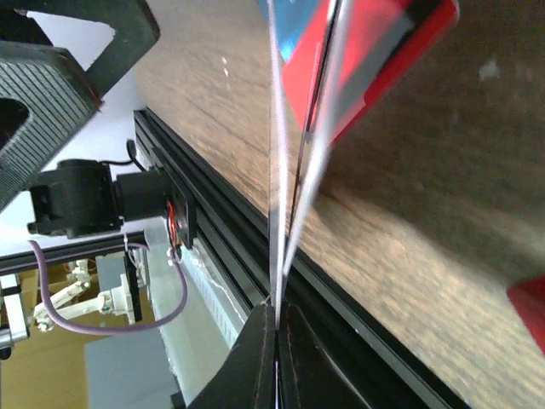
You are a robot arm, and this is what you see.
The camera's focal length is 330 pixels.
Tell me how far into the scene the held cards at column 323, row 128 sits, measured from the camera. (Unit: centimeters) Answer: around 15.2 cm
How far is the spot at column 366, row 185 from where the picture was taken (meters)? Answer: around 0.137 m
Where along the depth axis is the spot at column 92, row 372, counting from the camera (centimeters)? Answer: around 338.2 cm
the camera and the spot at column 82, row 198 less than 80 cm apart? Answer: yep
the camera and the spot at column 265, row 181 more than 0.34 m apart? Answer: nope
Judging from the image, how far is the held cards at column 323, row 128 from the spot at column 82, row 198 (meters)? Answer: around 0.315 m
